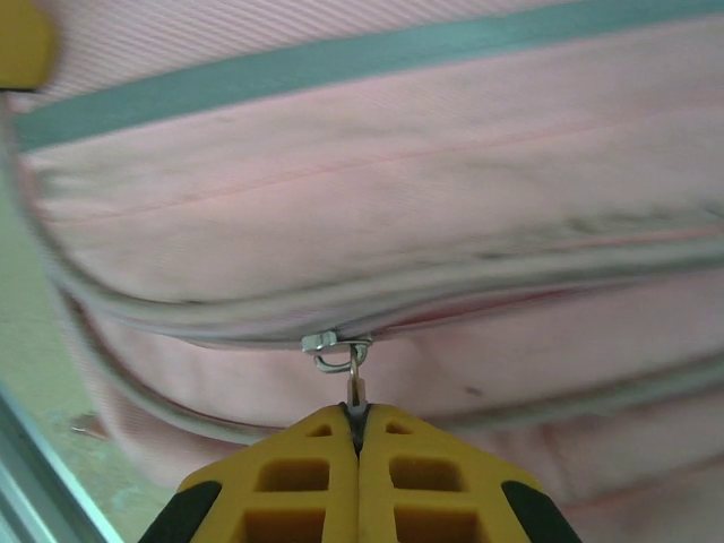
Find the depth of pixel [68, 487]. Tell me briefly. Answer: Close to 8.8 inches.
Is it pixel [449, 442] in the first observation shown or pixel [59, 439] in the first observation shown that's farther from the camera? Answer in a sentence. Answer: The farther one is pixel [59, 439] in the first observation shown.
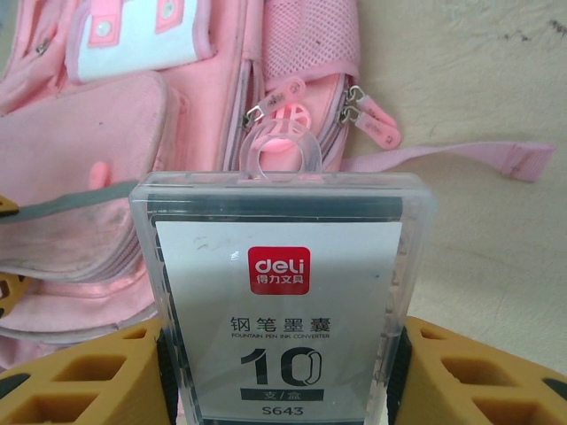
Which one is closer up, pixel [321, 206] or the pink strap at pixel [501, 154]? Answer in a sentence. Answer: The closer one is pixel [321, 206].
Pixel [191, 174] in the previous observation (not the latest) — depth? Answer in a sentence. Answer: I'd say 5.4 inches.
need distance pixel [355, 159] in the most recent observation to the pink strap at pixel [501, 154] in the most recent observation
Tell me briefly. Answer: Best guess: 3.3 inches.
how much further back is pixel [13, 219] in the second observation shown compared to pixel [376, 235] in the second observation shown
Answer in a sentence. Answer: My estimate is 6.0 inches.
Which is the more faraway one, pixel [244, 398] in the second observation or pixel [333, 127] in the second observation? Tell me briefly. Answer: Pixel [333, 127] in the second observation.
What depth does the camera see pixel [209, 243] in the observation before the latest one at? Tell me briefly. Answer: Maybe 5.2 inches.
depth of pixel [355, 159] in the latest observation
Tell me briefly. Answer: 9.1 inches or so.
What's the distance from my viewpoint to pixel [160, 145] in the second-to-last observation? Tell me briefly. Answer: Maybe 5.4 inches.
